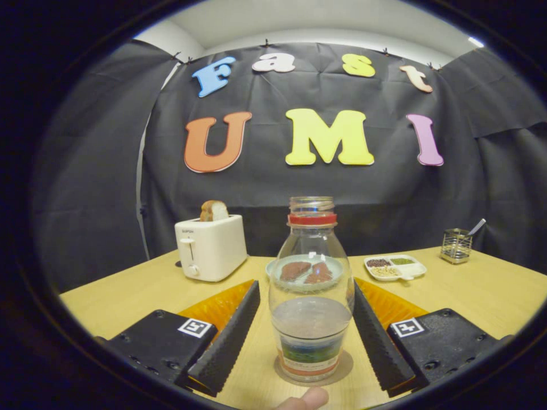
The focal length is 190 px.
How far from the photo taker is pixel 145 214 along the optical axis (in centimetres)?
75.6

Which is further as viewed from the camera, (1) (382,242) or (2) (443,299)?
(1) (382,242)

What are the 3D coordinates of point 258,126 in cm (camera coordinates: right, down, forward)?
(-7.0, -36.8, 70.7)

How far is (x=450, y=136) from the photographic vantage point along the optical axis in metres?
0.562

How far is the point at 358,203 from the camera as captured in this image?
62.9 centimetres

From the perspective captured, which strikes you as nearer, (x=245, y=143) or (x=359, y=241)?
(x=359, y=241)

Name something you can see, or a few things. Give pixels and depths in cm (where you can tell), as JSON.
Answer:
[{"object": "open bottle", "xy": [310, 295], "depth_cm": 9.5}, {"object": "smooth matt pale wood desk", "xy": [480, 290]}, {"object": "round coaster", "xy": [346, 364]}]

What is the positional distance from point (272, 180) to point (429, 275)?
61.4 centimetres

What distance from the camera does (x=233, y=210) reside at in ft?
2.265

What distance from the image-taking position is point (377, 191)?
621 millimetres

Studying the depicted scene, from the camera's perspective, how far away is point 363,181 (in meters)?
0.631

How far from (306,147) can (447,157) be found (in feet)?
2.288

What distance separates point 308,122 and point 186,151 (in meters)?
0.546

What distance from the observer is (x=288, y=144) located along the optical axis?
26.90 inches

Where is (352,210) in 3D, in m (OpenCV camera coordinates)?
(0.285, 0.021, 0.631)

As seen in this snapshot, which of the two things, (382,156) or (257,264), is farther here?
(382,156)

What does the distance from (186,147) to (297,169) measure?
51.4 cm

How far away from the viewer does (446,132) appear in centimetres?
56.8
